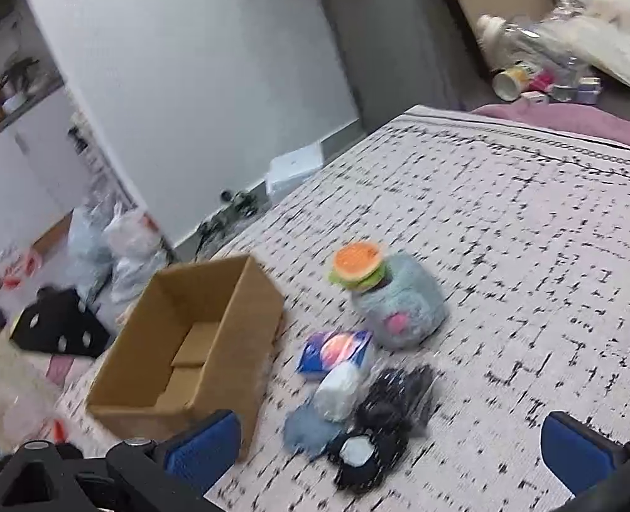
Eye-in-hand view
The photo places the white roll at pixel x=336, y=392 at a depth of 37 centimetres.
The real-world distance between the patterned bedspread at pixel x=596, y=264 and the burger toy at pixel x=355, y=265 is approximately 25 centimetres.
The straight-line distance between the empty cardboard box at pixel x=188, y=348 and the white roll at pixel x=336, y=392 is 27 centimetres.
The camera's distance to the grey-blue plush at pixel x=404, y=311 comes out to 40 centimetres.
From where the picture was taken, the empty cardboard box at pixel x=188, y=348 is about 57 centimetres away.
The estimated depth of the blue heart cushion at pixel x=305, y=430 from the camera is 39 centimetres.
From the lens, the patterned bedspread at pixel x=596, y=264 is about 42 centimetres away.
